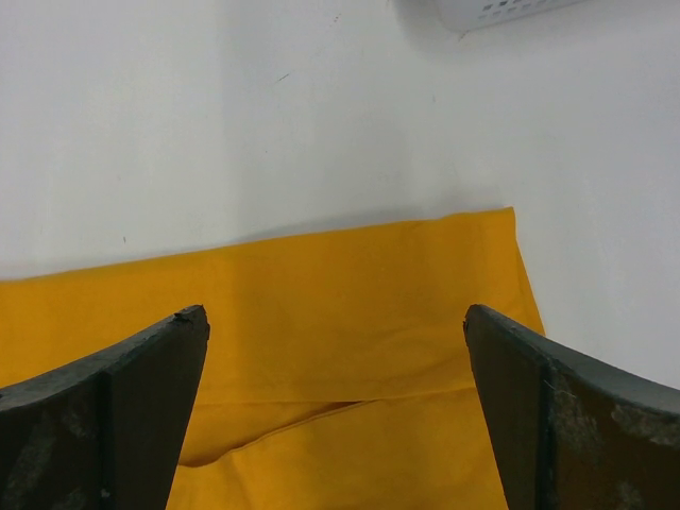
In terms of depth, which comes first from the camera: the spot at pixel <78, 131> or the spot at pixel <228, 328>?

the spot at pixel <228, 328>

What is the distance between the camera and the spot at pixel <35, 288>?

32 cm

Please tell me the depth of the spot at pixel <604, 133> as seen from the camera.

31 cm

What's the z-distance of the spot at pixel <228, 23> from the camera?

36 cm

